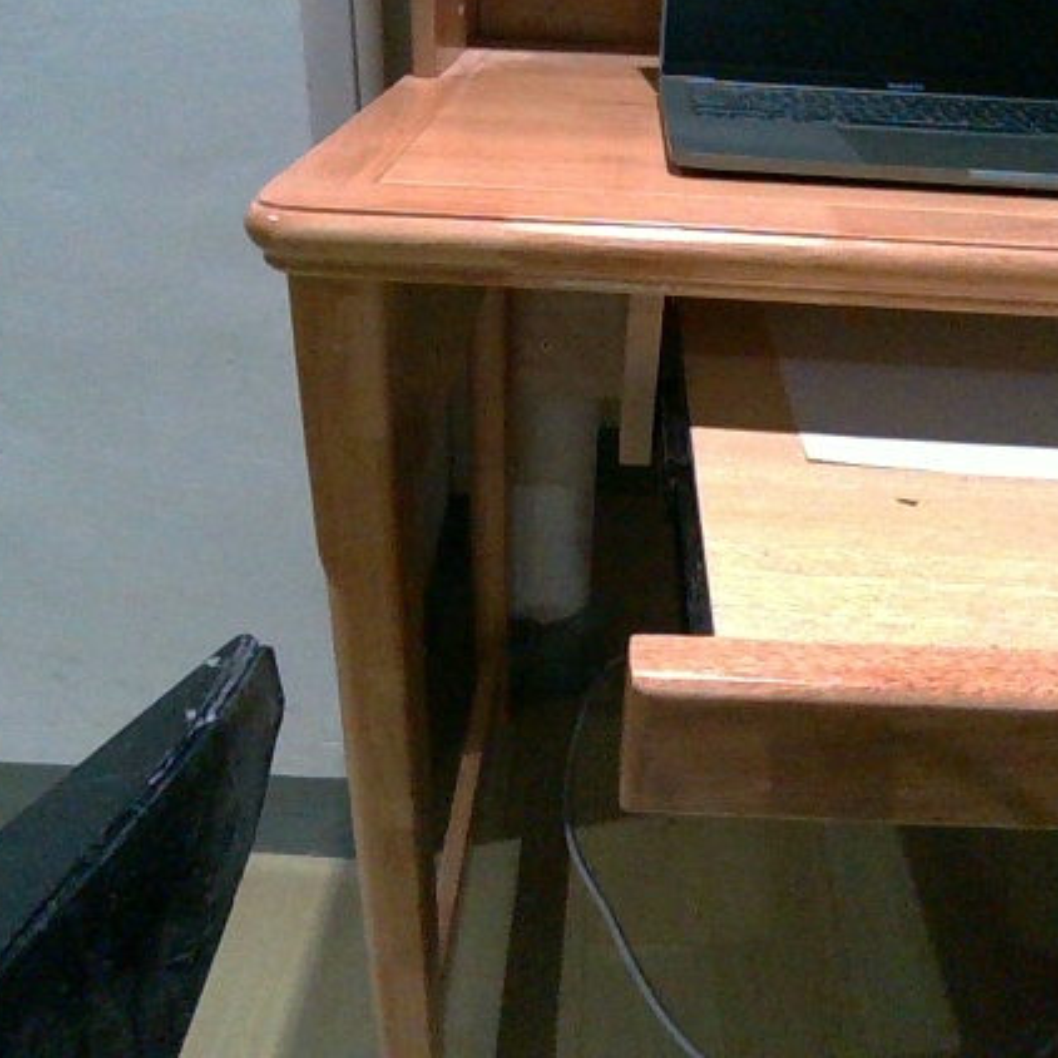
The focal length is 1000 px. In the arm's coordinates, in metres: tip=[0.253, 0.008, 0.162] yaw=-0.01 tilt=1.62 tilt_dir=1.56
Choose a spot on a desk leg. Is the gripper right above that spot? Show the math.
Desk leg: pixel (367, 685)
Where the gripper would land: below the image
Error right in the image ≈ -0.114 m
Error up in the image ≈ 0.306 m
Image right, in the arm's axes = (cos(yaw), sin(yaw)) = (cos(-0.01), sin(-0.01)) = (1.000, -0.010)
Image up, in the arm's axes = (-sin(yaw), cos(yaw)) = (0.010, 1.000)
Move = error right × image right + error up × image up = -0.114 × (1.000, -0.010) + 0.306 × (0.010, 1.000) = (-0.111, 0.307) m
Goal = tip + move = (0.253, 0.008) + (-0.111, 0.307) = (0.142, 0.315) m
Distance to move = √((-0.111)² + 0.307²) = 0.326 m
Lined up (within 0.02 m)? 0.326 ≥ 0.02, so no
